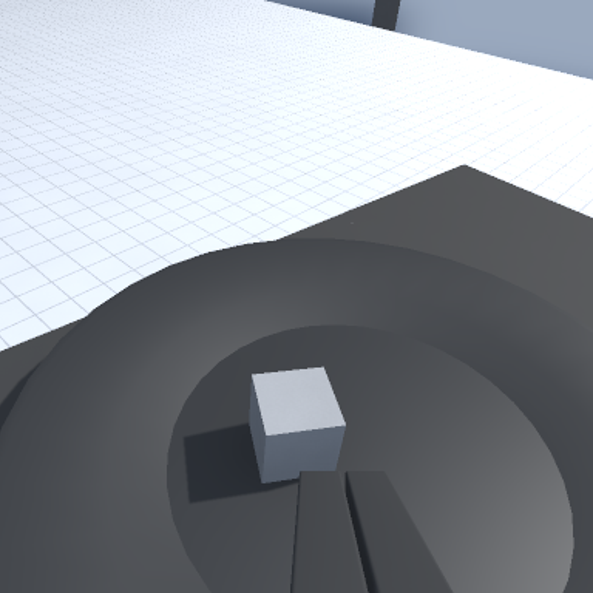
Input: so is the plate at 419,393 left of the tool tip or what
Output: No.
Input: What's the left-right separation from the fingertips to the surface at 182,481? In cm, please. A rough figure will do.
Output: Roughly 5 cm to the left for the surface at 182,481.
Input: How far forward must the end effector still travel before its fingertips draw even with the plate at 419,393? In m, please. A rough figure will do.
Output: About 0.12 m, forward only.
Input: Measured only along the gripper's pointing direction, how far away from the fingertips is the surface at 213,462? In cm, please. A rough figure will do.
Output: 8 cm ahead.
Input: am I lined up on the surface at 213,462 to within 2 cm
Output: No.
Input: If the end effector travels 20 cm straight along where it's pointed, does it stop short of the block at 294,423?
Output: No.
